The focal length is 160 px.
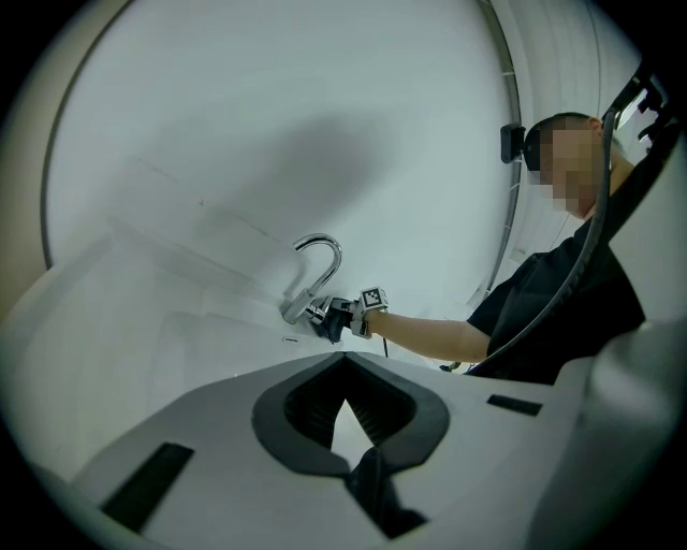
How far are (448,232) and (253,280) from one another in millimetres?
945

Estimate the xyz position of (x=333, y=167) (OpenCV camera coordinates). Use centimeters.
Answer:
(-2.7, -26.6, 36.1)

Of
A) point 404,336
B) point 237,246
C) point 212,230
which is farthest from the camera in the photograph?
point 404,336

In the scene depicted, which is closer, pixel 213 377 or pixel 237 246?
pixel 213 377

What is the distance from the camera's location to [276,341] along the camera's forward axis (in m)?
0.401

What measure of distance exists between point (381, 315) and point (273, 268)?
1.123ft

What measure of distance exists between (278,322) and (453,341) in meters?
0.484

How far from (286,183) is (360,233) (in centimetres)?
26.7

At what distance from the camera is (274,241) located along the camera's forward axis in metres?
0.390

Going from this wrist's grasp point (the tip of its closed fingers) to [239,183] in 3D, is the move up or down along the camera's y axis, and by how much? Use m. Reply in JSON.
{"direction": "up", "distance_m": 0.245}

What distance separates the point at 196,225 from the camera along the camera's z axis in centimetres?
27.4

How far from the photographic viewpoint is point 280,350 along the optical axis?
1.320ft

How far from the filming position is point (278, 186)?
0.327 m

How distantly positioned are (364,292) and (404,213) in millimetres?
329

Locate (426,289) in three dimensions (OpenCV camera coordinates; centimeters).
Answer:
(56.8, 11.0, 104.4)

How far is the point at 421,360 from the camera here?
929 millimetres

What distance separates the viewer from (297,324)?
48.7 cm

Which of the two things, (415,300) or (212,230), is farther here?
(415,300)

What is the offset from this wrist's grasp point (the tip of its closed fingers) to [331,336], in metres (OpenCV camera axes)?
(-0.054, 0.170, 0.438)

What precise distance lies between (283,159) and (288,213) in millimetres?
125

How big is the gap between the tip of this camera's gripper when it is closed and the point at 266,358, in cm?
36.6

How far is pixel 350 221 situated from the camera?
0.469m

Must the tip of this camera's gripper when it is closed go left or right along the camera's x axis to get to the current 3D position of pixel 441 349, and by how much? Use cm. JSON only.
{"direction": "right", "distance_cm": 25.2}

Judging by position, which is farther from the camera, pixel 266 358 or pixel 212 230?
pixel 266 358

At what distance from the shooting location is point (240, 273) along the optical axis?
0.382 meters

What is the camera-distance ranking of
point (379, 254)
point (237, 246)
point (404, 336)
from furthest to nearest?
point (379, 254)
point (404, 336)
point (237, 246)

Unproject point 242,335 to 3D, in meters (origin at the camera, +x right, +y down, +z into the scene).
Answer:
(-0.239, 0.146, 0.330)
